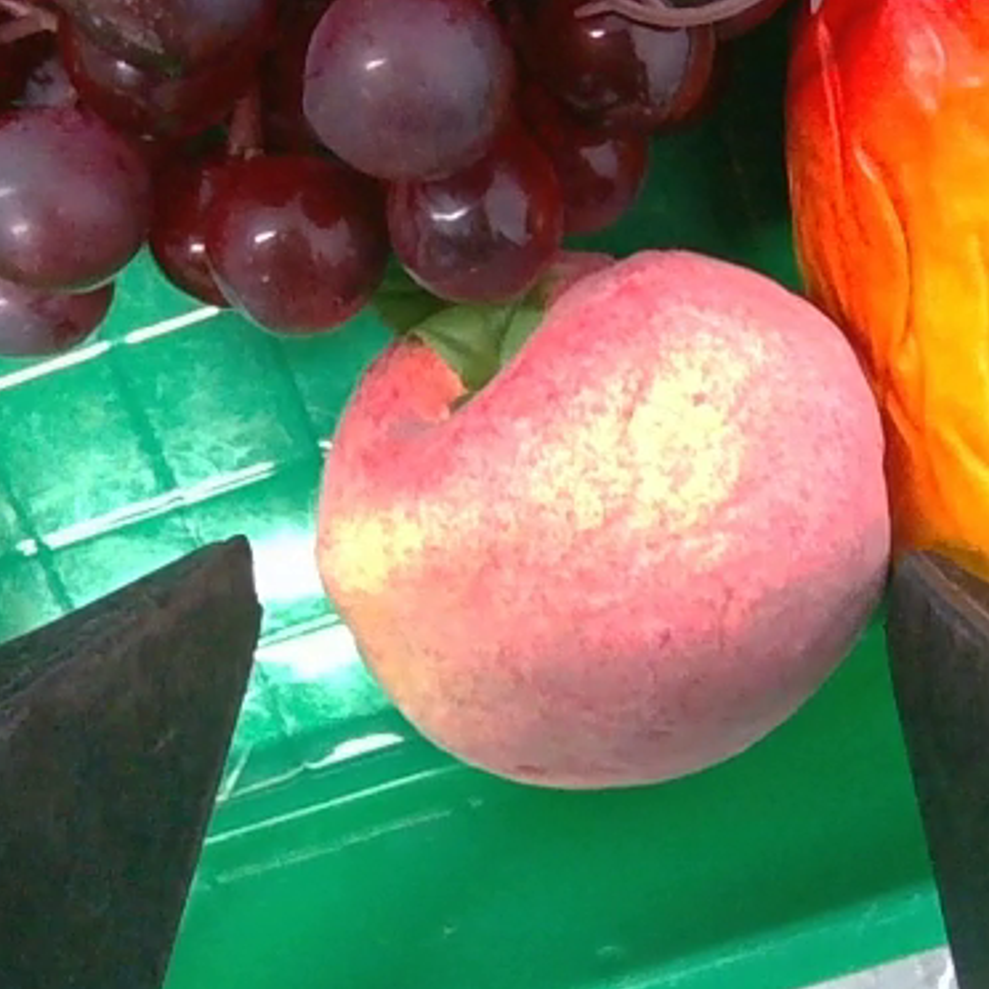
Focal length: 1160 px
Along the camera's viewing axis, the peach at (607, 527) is 5.0 in out.
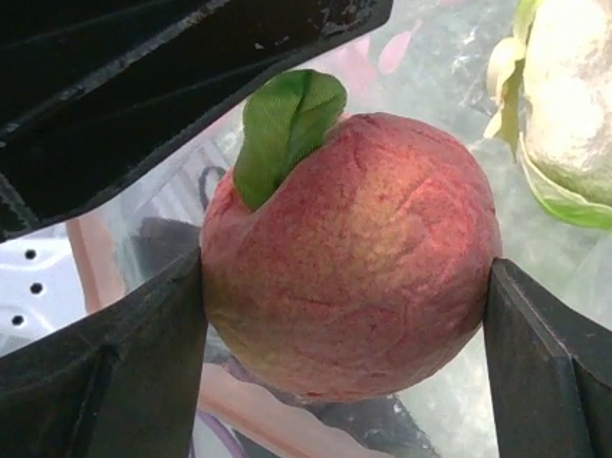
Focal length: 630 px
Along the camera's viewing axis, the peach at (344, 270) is 4.8 in out.
